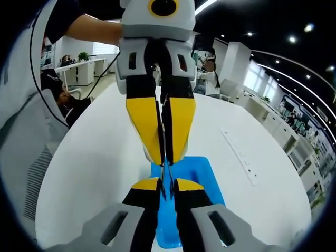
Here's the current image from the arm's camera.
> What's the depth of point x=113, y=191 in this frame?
Its depth is about 17.0 centimeters.
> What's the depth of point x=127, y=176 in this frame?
Its depth is about 20.7 centimeters.
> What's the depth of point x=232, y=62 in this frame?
Its depth is about 311.4 centimeters.
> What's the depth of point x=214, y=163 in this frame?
Its depth is about 28.7 centimeters.
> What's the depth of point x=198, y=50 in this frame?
Its depth is about 158.2 centimeters.
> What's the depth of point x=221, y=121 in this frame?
Its depth is about 52.6 centimeters.
